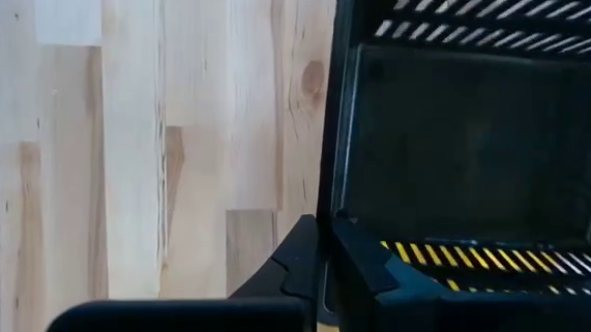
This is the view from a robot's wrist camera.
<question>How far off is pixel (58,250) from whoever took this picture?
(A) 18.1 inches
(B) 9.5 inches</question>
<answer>(B)</answer>
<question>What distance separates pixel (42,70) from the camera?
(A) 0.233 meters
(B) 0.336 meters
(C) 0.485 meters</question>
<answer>(A)</answer>
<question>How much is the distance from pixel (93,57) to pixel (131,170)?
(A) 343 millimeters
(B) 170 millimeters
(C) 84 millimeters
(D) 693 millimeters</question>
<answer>(C)</answer>
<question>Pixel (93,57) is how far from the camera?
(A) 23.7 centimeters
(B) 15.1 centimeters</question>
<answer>(A)</answer>
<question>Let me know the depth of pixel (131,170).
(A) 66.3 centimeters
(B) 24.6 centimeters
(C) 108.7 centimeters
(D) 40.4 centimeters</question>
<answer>(B)</answer>
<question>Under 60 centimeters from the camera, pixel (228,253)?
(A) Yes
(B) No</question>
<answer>(A)</answer>
